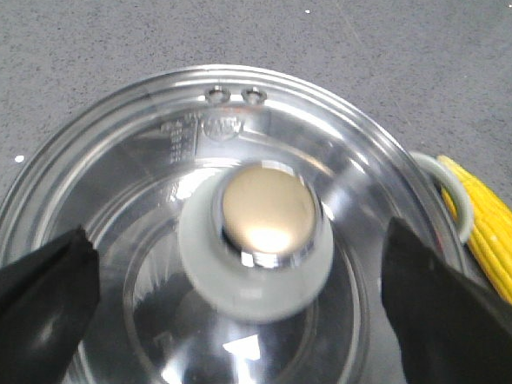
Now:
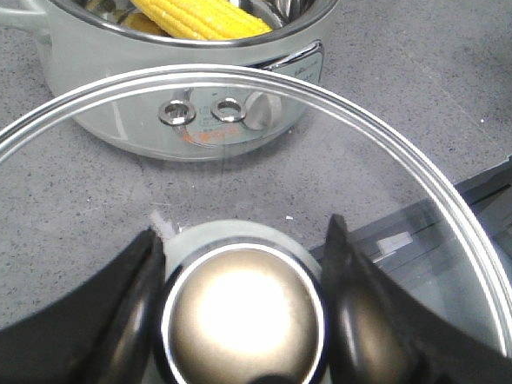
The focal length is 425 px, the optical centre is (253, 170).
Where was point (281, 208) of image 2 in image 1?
out of view
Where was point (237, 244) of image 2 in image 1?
moved
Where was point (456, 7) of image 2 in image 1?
out of view
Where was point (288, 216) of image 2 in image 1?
out of view
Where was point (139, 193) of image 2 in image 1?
out of view
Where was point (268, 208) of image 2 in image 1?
out of view
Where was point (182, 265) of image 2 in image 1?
moved
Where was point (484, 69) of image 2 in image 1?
out of view
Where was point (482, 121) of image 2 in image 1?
out of view
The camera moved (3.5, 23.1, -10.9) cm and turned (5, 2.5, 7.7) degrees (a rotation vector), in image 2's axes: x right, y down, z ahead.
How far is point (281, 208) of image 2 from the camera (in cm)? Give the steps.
In image 1: out of view, so can't triangulate
Depth ≈ 35.7 cm
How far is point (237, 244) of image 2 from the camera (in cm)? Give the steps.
In image 1: it moved, so can't triangulate
Depth ≈ 10.6 cm
